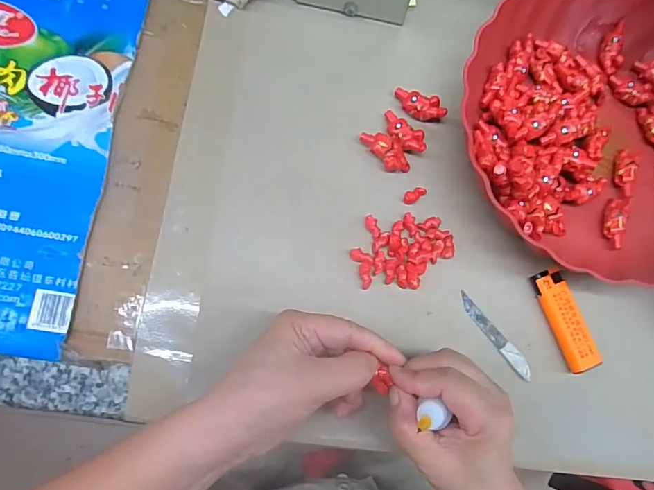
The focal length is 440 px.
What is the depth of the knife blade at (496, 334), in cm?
33.4
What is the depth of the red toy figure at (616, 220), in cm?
35.0
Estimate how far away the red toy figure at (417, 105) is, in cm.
34.2
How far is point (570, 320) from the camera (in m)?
0.326
